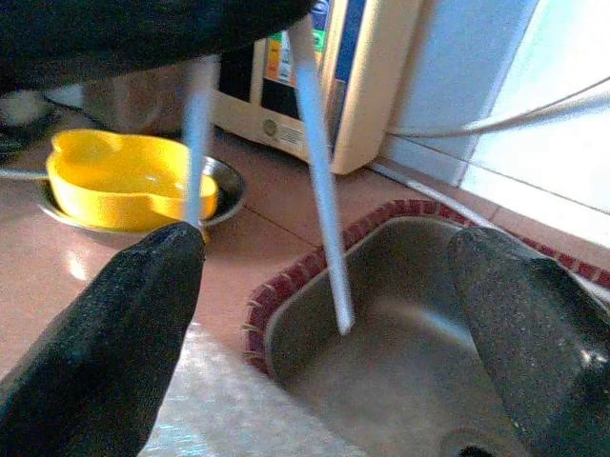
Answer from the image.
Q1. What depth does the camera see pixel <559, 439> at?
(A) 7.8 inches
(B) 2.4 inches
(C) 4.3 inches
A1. (B) 2.4 inches

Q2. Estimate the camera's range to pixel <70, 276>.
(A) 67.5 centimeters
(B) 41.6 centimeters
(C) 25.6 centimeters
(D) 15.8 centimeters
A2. (C) 25.6 centimeters

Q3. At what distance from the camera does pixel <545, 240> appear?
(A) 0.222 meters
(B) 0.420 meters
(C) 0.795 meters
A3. (B) 0.420 meters

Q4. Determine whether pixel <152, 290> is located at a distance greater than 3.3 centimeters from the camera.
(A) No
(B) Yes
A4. (B) Yes

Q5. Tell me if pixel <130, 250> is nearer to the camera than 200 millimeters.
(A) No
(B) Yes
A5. (B) Yes

